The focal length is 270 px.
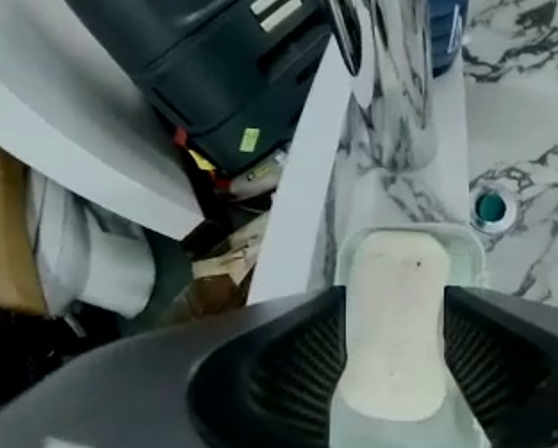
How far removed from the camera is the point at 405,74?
4.02 inches

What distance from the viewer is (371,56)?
0.321ft

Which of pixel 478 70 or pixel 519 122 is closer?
pixel 519 122

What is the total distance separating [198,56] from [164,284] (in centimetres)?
76.4

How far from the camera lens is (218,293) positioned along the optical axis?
0.80m

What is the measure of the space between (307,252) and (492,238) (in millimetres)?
211

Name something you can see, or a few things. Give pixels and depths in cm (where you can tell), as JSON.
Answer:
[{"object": "teal-ringed drain", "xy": [492, 213], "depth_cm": 22.5}, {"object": "chrome faucet", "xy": [391, 52], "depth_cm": 9.4}, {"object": "soap dish", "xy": [407, 447]}]

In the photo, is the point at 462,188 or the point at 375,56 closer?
the point at 375,56

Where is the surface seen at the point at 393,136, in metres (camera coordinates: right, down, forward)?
(0.062, -0.049, 0.137)

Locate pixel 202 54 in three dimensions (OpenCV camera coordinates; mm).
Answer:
(-153, -281, 438)

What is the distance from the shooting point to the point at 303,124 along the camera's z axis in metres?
0.18

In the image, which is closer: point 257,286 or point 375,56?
point 375,56

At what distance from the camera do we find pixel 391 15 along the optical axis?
80 millimetres

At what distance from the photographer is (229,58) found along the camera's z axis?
1.512 feet

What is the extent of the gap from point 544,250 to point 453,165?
0.562 ft

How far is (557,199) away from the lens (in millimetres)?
185

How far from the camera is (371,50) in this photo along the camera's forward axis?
95 millimetres

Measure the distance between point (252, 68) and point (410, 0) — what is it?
0.48 meters
